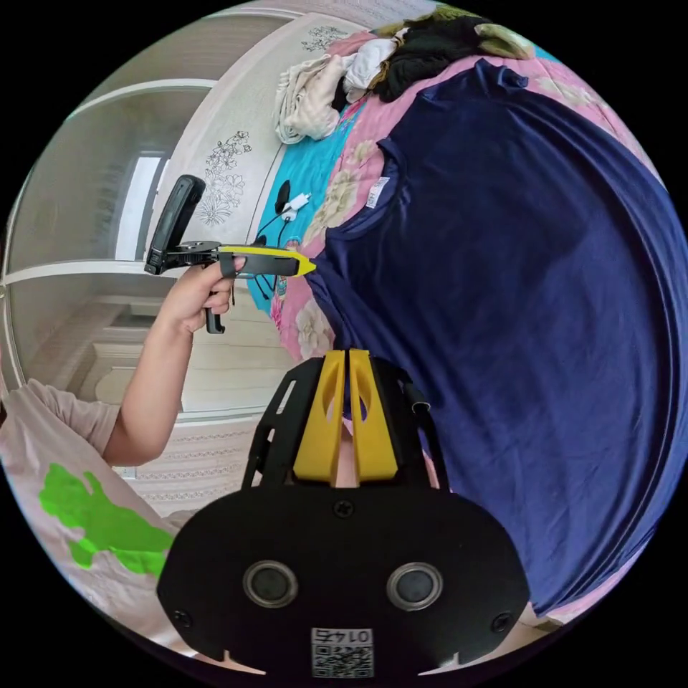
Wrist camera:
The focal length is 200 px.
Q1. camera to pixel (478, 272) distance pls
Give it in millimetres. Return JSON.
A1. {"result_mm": 150}

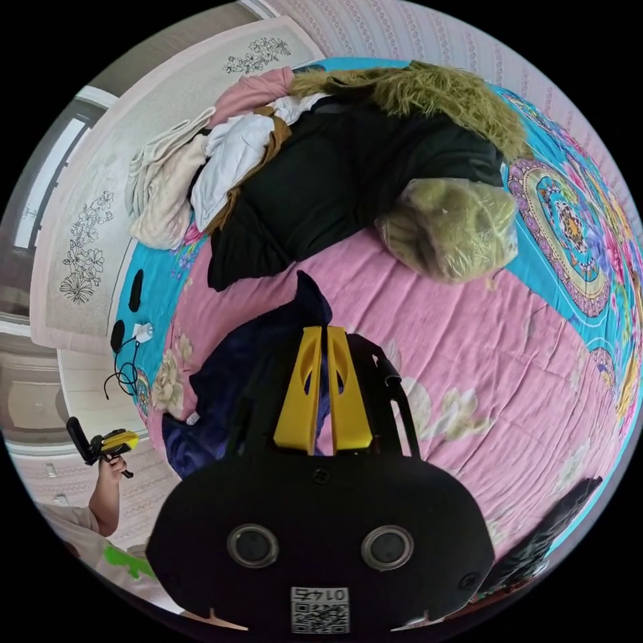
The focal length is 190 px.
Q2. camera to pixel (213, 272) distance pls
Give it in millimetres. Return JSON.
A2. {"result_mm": 276}

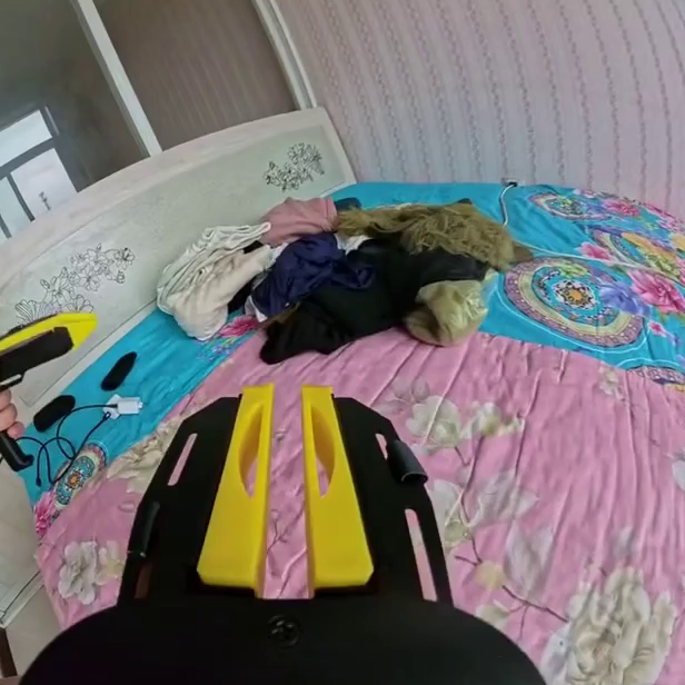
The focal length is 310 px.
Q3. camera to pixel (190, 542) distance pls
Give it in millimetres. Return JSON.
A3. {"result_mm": 53}

